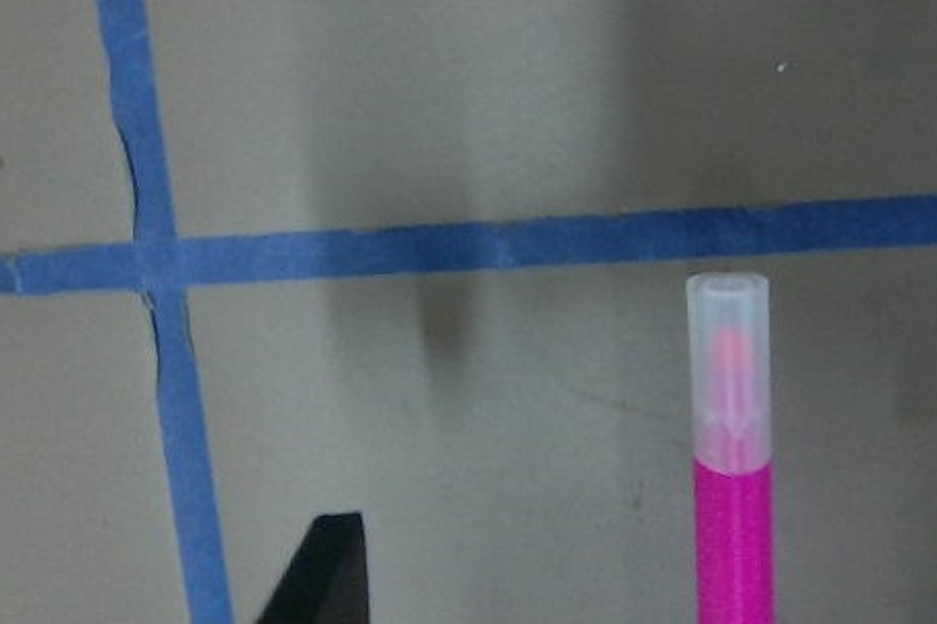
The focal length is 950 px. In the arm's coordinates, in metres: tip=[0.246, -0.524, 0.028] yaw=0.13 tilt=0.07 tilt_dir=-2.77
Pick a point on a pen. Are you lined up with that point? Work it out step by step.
Pen: at (727, 303)
Spot straight below the gripper: (649, 444)
Offset right in the picture: about 0.014 m
Offset up in the picture: about 0.033 m
Picture right, in the arm's axes = (cos(yaw), sin(yaw)) = (cos(0.13), sin(0.13)) = (0.992, 0.130)
Picture up, in the arm's axes = (-sin(yaw), cos(yaw)) = (-0.130, 0.992)
Move = offset right * picture right + offset up * picture up = 0.014 * (0.992, 0.130) + 0.033 * (-0.130, 0.992) = (0.010, 0.035) m
Goal = tip + move = (0.246, -0.524) + (0.010, 0.035) = (0.256, -0.489) m
Distance to move = sqrt(0.010^2 + 0.035^2) = 0.036 m
Lined up (within 0.02 m)? 0.036 >= 0.02, so no
